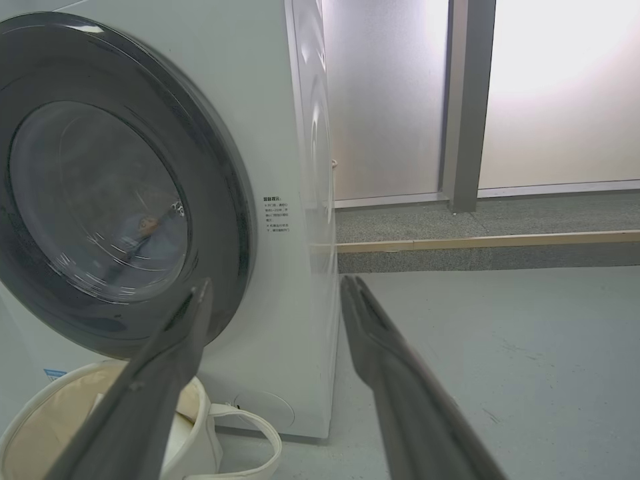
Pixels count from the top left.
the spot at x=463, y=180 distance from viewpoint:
48.6 inches
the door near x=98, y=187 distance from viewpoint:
19.5 inches
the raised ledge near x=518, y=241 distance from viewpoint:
42.6 inches
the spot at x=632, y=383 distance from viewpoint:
27.8 inches
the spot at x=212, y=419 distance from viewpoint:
18.5 inches
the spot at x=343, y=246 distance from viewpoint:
43.1 inches
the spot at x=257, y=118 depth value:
14.2 inches
